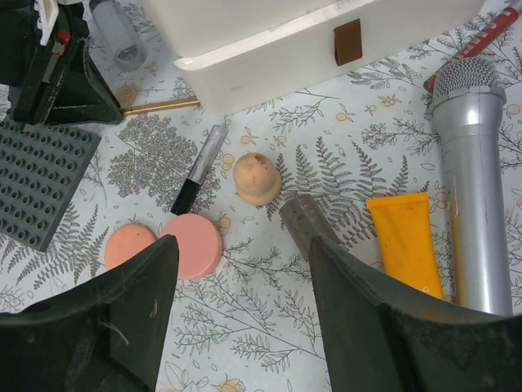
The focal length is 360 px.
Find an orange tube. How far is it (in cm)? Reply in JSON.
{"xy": [399, 212], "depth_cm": 27.2}
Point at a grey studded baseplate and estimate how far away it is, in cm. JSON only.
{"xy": [17, 192], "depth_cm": 36.2}
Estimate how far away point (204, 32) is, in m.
0.252
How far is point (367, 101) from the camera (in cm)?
31.4
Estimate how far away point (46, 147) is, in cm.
37.3
